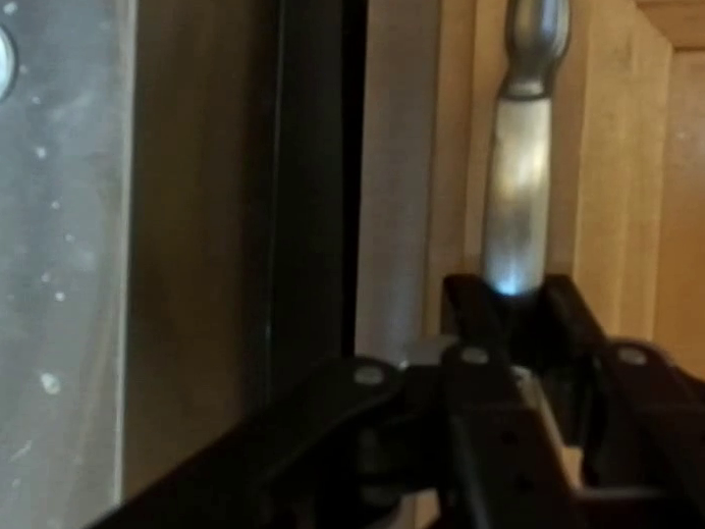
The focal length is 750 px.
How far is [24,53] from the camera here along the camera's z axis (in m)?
0.149

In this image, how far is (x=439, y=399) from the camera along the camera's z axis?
4.63 inches

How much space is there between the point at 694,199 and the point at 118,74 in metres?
0.156

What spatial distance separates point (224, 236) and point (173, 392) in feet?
0.132

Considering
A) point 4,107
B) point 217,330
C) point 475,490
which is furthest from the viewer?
point 217,330

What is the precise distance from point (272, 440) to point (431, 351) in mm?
45

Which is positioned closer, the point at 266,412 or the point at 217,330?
the point at 266,412

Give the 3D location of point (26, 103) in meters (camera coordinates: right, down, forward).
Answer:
(-0.064, -0.032, 0.149)

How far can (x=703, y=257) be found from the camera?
0.684 feet

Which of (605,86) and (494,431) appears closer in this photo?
(494,431)

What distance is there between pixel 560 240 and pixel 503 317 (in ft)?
0.082

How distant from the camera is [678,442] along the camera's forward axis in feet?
0.315

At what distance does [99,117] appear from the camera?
14.7 cm

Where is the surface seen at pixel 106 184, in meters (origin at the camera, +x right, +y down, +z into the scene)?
(-0.048, -0.016, 0.148)

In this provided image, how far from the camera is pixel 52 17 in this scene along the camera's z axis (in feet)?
0.482

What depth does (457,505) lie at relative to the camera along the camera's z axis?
0.299 feet

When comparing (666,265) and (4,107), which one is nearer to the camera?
(4,107)

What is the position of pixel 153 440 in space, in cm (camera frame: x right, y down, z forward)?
(-4.3, 3.8, 16.4)

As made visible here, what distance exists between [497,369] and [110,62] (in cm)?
9.3

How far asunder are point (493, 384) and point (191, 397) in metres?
0.085

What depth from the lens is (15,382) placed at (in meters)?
0.154

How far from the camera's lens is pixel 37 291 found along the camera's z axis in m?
0.152

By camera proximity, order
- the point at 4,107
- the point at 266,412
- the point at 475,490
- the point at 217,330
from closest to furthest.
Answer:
the point at 475,490 → the point at 266,412 → the point at 4,107 → the point at 217,330
